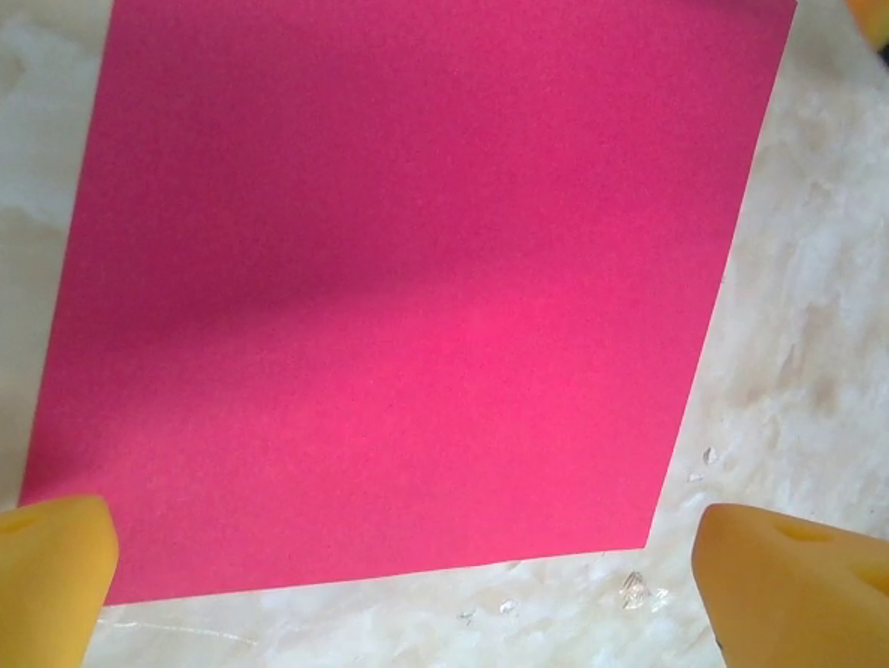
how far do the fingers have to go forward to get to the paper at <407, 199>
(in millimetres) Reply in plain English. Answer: The approach-axis offset between the TCP and the paper at <407, 199> is 58 millimetres.
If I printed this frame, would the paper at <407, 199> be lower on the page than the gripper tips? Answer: No.
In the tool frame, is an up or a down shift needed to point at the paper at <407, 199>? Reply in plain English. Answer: To aim directly at the paper at <407, 199>, the end effector must shift, in its own frame, up.
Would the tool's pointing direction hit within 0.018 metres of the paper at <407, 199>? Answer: No.
